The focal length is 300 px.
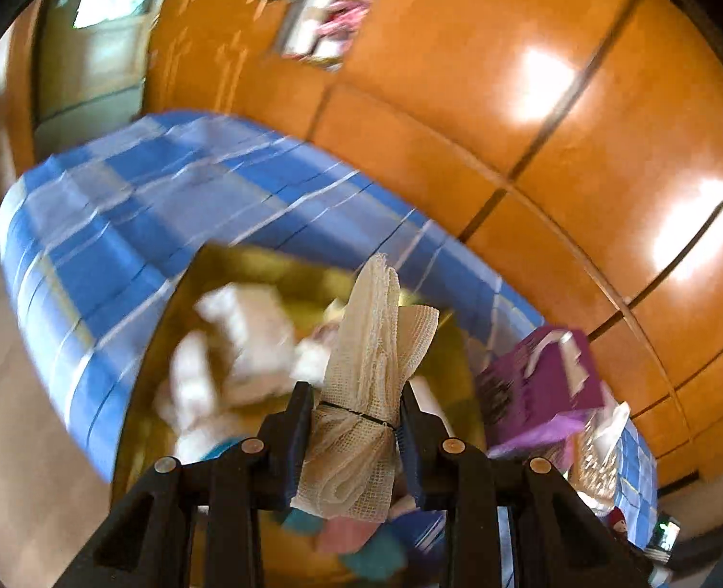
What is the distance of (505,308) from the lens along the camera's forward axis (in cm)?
47.8

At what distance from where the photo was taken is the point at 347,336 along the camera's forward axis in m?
0.12

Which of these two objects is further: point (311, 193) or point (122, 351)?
point (311, 193)

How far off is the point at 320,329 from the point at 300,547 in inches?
7.22

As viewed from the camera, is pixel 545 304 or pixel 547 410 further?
pixel 545 304

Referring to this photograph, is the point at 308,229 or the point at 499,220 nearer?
the point at 308,229

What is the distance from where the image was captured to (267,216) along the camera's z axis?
1.233 feet

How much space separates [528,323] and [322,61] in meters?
0.71

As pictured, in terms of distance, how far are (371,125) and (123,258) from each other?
0.48 meters

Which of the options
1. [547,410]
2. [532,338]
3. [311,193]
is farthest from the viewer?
[311,193]

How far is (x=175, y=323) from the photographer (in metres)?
0.20

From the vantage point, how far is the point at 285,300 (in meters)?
0.30

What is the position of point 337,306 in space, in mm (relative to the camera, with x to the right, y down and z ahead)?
(-25, 13, 301)

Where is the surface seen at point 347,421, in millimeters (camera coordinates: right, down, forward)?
(-5, 47, 103)

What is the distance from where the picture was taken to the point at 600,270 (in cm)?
44.9

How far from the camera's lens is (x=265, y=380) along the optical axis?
0.20 meters

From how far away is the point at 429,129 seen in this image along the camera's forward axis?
0.47m

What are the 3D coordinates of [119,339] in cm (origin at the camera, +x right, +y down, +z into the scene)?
(-21.4, 3.7, 19.3)

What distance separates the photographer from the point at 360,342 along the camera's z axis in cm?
11.4

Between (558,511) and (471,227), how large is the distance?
0.56m

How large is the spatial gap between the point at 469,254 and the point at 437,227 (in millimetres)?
81

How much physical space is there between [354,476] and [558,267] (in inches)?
22.82

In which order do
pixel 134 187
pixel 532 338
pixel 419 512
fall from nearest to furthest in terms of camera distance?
pixel 419 512 → pixel 532 338 → pixel 134 187
